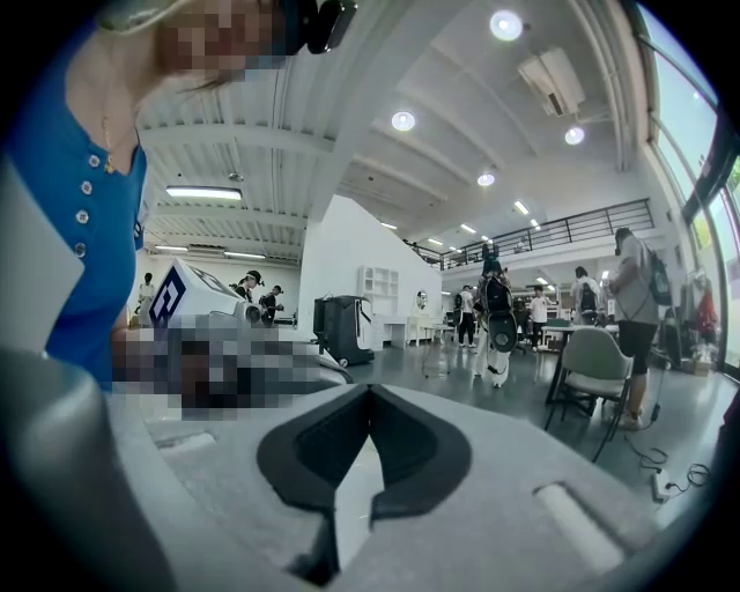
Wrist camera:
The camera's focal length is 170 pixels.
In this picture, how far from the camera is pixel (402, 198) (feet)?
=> 23.4 feet.
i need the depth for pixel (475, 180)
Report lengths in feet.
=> 18.3 feet.
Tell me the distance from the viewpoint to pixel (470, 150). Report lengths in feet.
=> 14.0 feet.
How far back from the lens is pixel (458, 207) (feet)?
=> 21.8 feet.
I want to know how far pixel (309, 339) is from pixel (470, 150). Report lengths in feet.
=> 23.1 feet.
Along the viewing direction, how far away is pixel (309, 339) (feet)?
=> 6.6 feet.
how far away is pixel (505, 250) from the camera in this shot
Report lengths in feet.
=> 17.3 feet.
